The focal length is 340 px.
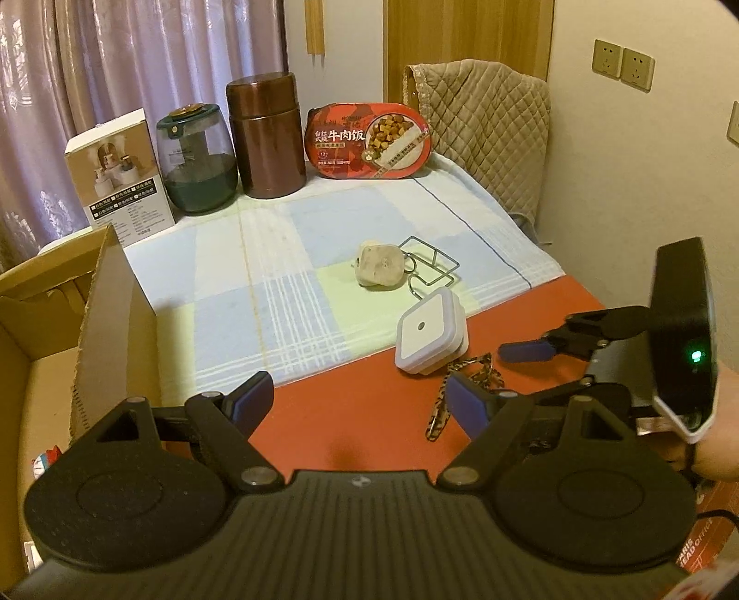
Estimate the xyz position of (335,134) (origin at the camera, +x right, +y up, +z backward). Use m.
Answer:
(-0.042, 0.260, -0.525)

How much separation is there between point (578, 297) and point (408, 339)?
9.13 inches

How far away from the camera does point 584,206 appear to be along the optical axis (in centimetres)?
76.6

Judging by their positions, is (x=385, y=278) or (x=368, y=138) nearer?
(x=385, y=278)

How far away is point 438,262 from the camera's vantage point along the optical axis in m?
0.404

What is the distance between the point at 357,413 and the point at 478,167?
25.18 inches

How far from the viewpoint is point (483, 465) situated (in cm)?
6.2

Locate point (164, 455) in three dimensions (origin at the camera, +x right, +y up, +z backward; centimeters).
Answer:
(-4.2, -3.5, -5.9)

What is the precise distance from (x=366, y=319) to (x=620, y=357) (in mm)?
236

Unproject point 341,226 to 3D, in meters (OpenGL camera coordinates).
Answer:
(-0.027, 0.089, -0.460)

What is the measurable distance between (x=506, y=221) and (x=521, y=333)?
216mm

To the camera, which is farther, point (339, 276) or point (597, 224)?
point (597, 224)

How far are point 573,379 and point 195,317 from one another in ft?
1.289

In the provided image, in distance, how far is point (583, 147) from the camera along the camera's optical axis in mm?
704

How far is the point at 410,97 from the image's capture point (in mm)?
593

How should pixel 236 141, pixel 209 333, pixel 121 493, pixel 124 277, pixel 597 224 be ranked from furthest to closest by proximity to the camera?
pixel 597 224 → pixel 236 141 → pixel 209 333 → pixel 124 277 → pixel 121 493

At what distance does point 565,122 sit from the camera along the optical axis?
72.0cm

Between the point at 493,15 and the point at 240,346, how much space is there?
0.819m

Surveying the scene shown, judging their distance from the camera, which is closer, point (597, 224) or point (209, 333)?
point (209, 333)

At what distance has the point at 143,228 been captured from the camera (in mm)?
448

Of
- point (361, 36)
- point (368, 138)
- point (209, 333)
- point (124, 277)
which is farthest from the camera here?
point (361, 36)

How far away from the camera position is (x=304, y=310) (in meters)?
0.351

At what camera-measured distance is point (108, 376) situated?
0.582ft
